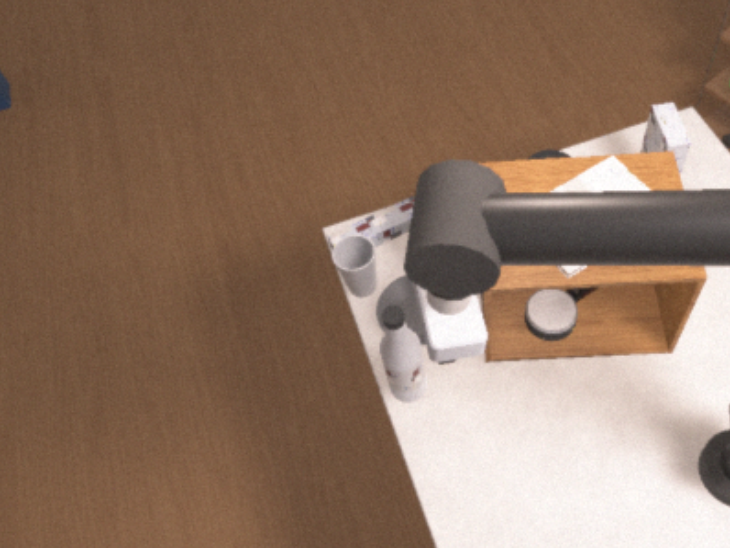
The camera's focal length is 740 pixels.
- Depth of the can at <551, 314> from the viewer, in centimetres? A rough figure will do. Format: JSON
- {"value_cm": 116}
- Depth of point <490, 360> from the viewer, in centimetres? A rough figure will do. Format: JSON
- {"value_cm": 117}
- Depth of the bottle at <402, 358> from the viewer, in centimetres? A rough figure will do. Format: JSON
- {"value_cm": 104}
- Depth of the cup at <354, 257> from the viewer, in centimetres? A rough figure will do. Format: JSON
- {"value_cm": 127}
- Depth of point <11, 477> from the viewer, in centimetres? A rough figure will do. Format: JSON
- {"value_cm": 193}
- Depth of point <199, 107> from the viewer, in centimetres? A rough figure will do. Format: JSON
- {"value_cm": 258}
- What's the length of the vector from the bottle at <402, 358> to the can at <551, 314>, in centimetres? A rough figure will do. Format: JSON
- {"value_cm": 28}
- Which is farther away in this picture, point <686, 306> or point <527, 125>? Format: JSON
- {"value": "point <527, 125>"}
